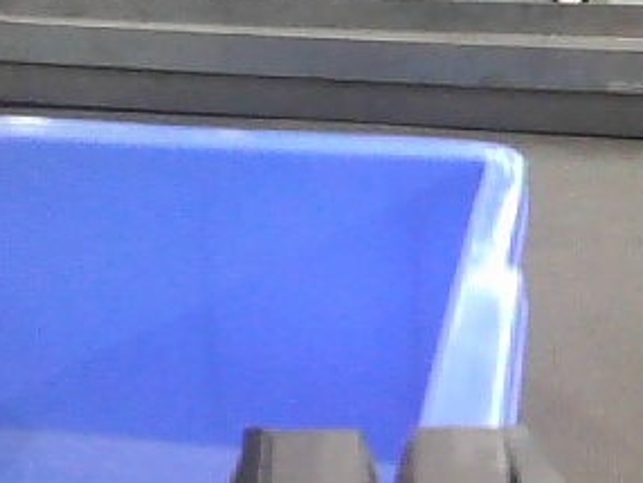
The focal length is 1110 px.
Seen from the camera, which is farther off, the surface at (x=77, y=66) or the surface at (x=84, y=239)?
=> surface at (x=77, y=66)
Please tell me the depth of the surface at (x=160, y=439) as seen from the camera. Report lengths in centimeters. Number only.
=> 58.6
what is distance of the surface at (x=486, y=93) to the camera
Report lengths in centimeters. Number only.
=> 97.9
How far off is the surface at (x=383, y=304) from whoever took this picture? Report lengths in centimeters. Number only.
=> 53.1
Relative to the camera, is the surface at (x=156, y=405) farther off than the surface at (x=540, y=28)? Return a boolean.
=> False
How far off is the surface at (x=160, y=439) from the surface at (x=383, y=304)? Report lengths in centimeters. Number only.
=> 14.5
